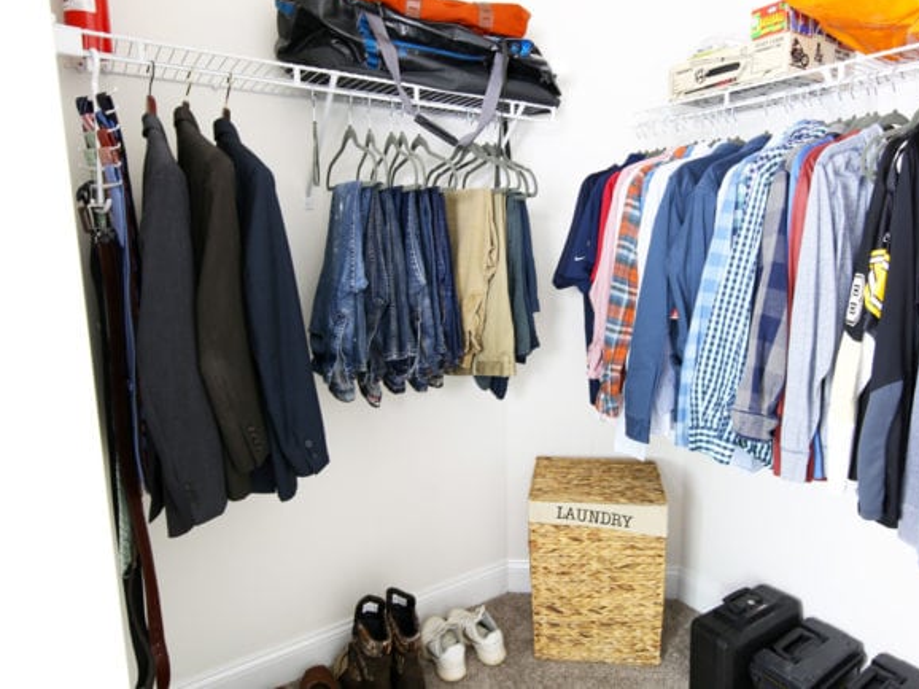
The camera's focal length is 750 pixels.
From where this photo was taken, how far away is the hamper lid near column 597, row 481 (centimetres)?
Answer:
Depth: 239.5 centimetres.
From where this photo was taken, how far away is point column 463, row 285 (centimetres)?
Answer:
Depth: 211.3 centimetres.
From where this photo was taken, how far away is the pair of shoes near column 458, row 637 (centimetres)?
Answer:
Depth: 233.8 centimetres.
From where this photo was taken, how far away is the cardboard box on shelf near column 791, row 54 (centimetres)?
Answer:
Depth: 183.3 centimetres.
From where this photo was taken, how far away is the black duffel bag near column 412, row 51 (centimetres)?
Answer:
Depth: 198.4 centimetres.
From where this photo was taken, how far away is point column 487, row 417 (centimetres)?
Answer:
Depth: 259.0 centimetres.
